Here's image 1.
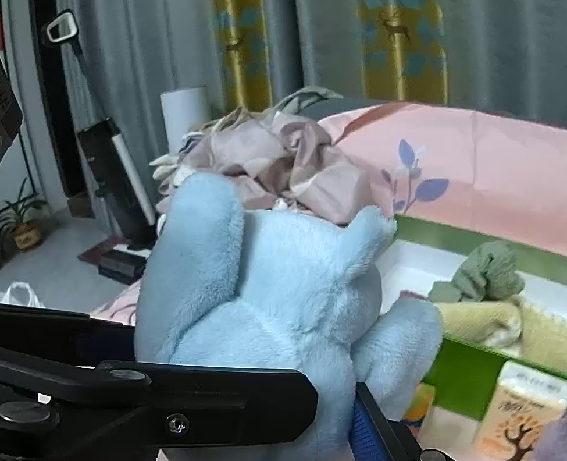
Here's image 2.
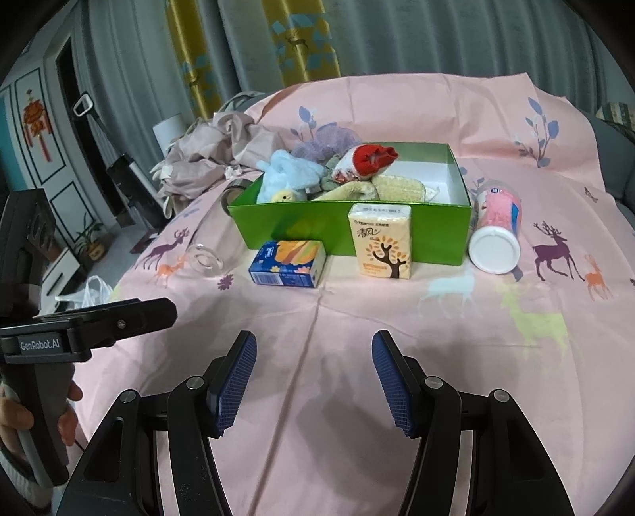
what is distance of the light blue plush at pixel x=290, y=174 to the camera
0.277m
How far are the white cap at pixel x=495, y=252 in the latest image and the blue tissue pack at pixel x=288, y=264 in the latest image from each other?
0.208m
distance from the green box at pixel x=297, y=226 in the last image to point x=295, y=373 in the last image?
0.154m
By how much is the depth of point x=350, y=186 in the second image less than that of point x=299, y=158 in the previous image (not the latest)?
0.333m
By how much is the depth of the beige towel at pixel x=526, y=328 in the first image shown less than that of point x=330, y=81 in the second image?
0.270m
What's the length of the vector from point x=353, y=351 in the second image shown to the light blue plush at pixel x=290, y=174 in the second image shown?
0.210m
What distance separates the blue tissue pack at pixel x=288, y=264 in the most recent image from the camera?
0.246m
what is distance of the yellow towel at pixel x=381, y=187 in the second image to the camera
0.236m
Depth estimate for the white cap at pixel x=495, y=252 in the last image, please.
0.188m
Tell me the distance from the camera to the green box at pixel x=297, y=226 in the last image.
0.264m
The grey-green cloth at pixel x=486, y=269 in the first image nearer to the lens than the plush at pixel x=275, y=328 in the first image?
nope
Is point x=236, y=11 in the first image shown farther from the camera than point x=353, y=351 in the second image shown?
yep
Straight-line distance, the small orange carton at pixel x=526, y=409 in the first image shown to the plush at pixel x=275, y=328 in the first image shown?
0.184m
